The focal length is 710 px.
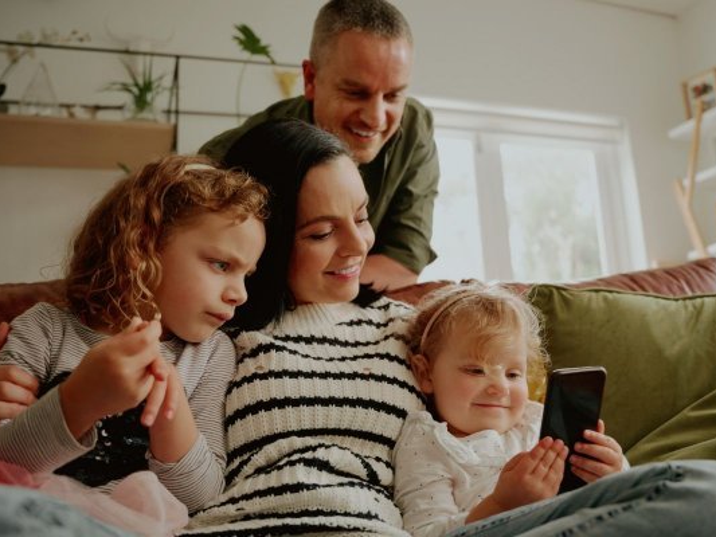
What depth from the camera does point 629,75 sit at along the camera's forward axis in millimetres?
4208

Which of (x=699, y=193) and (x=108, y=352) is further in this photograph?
(x=699, y=193)

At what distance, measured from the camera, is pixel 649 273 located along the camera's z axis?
1.79 meters

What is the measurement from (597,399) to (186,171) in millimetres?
680

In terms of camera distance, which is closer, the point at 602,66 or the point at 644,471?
the point at 644,471

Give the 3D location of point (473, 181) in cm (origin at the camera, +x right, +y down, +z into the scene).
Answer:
(64, -48, 393)

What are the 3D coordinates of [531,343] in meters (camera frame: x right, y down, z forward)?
(0.30, 0.13, 1.23)

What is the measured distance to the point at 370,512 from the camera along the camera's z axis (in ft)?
3.00

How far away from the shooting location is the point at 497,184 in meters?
3.96

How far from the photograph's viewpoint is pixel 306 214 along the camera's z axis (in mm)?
1143

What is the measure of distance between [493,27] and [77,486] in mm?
3637

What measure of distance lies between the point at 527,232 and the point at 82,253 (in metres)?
3.23

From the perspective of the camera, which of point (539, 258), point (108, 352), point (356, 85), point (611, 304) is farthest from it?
point (539, 258)

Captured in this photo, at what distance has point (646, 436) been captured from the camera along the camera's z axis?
4.36 feet

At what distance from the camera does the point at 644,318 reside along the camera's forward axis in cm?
144

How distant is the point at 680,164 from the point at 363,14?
314 centimetres

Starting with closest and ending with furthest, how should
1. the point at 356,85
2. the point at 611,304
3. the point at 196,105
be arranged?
the point at 611,304 < the point at 356,85 < the point at 196,105

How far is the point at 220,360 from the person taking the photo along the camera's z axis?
110 cm

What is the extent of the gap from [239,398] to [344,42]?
1.02 metres

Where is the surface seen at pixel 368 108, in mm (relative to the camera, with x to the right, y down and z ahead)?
(27, -388, 1731)

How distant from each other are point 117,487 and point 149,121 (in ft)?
7.33

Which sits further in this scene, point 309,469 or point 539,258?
point 539,258

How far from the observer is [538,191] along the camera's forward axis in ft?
13.4
